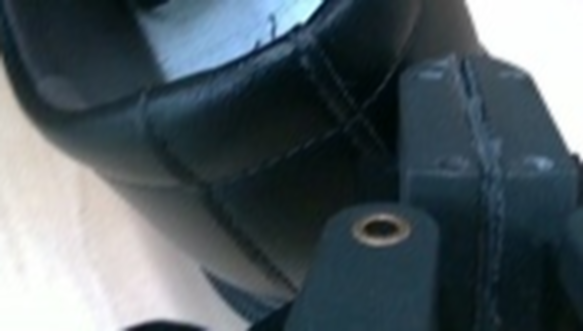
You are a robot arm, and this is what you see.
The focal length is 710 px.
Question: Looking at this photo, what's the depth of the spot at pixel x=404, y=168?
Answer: 0.079 m

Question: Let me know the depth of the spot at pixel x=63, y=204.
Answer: 0.220 m

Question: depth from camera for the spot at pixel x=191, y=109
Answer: 0.090 m

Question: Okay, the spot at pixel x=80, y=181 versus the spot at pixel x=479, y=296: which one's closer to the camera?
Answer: the spot at pixel x=479, y=296

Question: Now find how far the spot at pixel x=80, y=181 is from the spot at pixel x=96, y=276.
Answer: 0.030 m

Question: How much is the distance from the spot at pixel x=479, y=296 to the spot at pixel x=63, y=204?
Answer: 0.164 m

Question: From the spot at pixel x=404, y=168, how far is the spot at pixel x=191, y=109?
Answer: 0.028 m

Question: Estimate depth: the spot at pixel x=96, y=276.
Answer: 0.207 m

